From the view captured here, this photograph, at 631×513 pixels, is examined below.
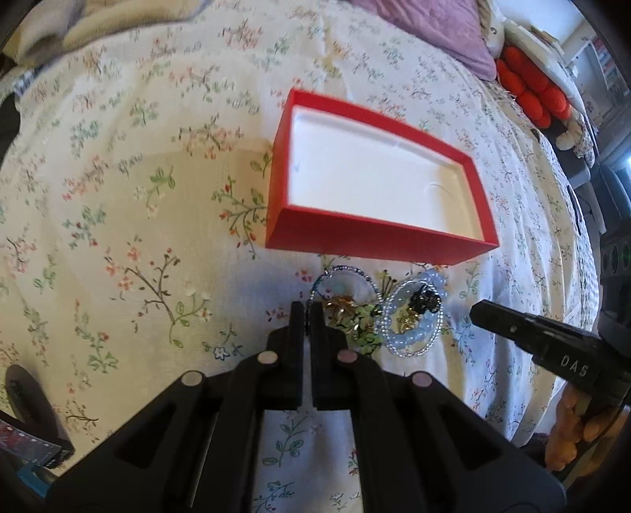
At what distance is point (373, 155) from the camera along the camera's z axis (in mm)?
161

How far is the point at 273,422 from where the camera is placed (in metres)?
0.12

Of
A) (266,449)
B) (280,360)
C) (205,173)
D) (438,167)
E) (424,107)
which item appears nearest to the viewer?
(280,360)

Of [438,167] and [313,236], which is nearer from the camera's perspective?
[313,236]

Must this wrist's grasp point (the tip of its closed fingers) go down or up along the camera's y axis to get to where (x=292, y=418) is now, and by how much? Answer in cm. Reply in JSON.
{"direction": "down", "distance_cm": 6.9}

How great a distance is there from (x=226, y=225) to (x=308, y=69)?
0.708 feet

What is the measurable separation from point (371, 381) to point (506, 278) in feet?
0.90

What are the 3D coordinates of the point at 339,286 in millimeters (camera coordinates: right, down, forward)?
(23, 25, 163)

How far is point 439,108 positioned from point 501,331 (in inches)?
12.99

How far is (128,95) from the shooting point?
0.17m

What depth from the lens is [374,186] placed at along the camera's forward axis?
0.15 metres

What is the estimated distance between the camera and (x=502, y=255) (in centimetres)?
22.9

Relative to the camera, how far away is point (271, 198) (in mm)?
148

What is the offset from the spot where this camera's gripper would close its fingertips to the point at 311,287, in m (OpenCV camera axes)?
(0.004, -0.009, 0.026)

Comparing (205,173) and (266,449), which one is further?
(205,173)

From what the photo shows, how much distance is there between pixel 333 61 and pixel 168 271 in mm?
299

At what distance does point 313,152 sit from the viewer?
0.14 meters

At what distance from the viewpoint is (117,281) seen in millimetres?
121

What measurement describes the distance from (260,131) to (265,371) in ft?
0.57

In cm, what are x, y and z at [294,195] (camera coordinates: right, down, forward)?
(-0.6, -2.9, 13.0)

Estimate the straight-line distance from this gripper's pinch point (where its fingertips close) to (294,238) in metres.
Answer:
0.04

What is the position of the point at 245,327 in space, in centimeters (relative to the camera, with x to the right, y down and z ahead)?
(-3.5, 4.6, 13.5)

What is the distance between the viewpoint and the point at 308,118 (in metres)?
0.15

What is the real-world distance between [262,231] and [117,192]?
11.8cm

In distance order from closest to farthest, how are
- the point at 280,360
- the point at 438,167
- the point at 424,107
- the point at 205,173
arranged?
the point at 280,360
the point at 205,173
the point at 438,167
the point at 424,107

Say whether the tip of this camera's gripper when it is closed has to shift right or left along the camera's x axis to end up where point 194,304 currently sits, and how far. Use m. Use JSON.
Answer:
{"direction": "left", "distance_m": 0.066}
